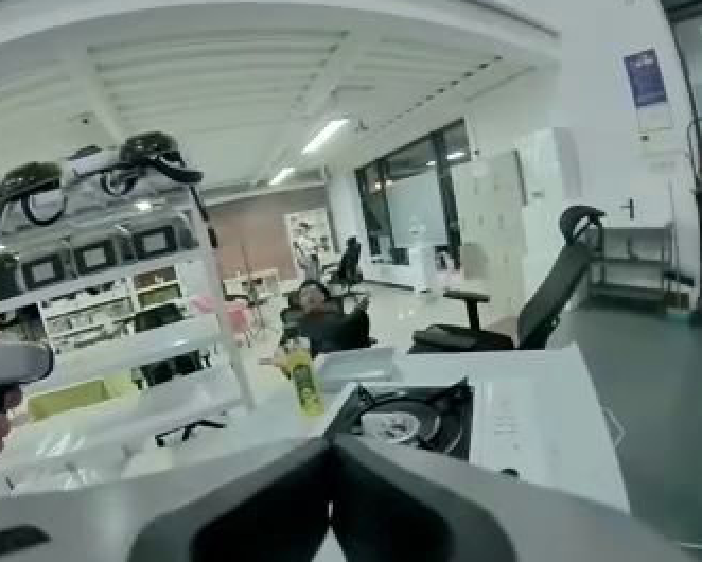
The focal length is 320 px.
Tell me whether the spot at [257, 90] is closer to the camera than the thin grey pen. I can't spot any thin grey pen.
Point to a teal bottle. I can't answer that: there isn't a teal bottle in the photo.
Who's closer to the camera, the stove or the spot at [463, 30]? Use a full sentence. Comparing the stove and the spot at [463, 30], the smaller distance from the camera belongs to the stove.
